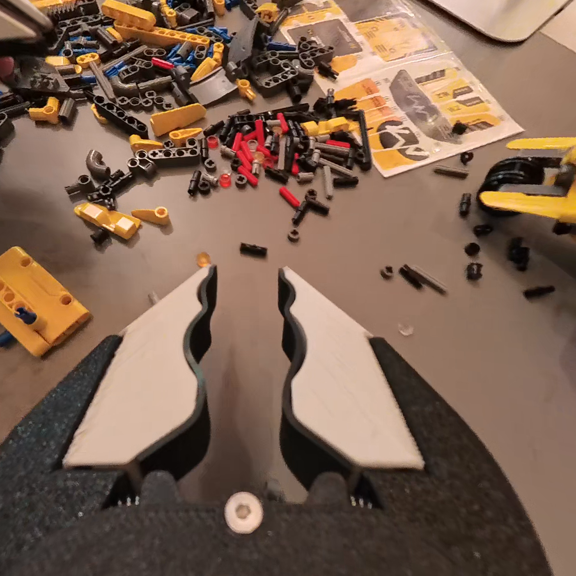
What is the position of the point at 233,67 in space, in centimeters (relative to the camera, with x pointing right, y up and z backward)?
(-4.0, 15.4, -23.5)

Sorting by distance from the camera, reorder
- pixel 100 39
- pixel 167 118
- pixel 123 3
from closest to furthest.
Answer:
pixel 167 118
pixel 100 39
pixel 123 3

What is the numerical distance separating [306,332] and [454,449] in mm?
44

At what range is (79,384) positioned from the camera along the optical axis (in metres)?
0.073

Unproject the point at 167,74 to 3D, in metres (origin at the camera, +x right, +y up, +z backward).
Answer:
(-0.089, 0.153, -0.237)

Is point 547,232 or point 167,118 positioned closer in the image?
point 167,118

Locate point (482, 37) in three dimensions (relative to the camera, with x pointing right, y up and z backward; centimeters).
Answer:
(16.7, 21.8, -32.1)

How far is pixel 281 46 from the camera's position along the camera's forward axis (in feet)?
0.879

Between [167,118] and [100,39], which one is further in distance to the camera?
[100,39]

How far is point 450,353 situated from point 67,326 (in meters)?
0.203

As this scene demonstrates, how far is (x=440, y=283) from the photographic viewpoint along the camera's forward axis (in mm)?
206

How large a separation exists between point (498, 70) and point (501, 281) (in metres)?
0.201

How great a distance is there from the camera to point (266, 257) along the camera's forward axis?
0.197 meters

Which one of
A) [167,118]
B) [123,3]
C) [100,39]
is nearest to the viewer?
[167,118]

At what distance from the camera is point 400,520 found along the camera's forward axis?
2.04 inches

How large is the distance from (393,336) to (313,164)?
0.120 m

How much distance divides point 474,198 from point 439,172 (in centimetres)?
2.9

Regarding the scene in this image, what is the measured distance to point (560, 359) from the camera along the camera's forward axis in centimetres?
20.5

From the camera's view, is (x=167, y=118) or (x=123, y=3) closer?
(x=167, y=118)

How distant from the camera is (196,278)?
0.119 metres

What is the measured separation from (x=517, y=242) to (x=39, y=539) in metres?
0.264

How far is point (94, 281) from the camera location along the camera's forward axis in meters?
0.171

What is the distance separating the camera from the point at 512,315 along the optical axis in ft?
0.692
